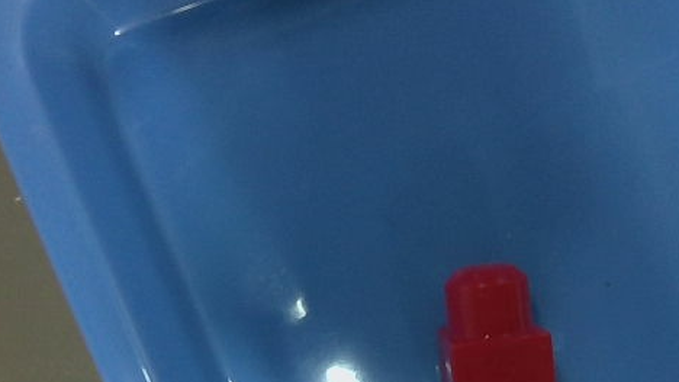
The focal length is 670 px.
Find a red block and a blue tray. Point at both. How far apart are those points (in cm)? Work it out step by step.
Red block: at (501, 376), depth: about 20.1 cm
Blue tray: at (166, 230), depth: about 21.3 cm
Gap in the image plane: about 11.4 cm
Depth gap = 21.3 - 20.1 = 1.2 cm
Total distance = sqrt(gap in the image plane^2 + depth gap^2) = sqrt(11.4^2 + 1.2^2) = 11.5 cm
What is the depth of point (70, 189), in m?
0.18
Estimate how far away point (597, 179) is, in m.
0.23
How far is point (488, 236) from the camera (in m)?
0.23
